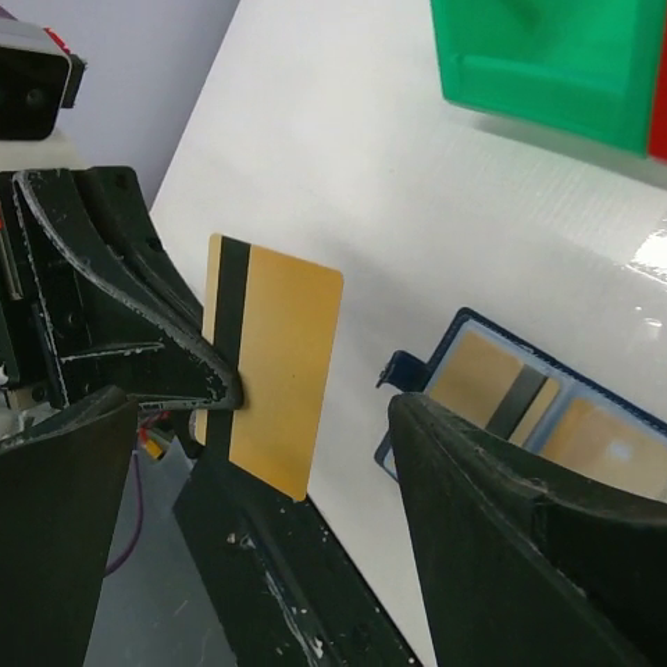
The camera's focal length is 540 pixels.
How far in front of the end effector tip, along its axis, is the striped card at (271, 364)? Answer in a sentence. Ignoring sideways offset, the striped card at (271, 364) is ahead of the fingertips along the gripper's axis by 0.024 meters.
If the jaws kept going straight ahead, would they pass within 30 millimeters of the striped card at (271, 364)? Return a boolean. true
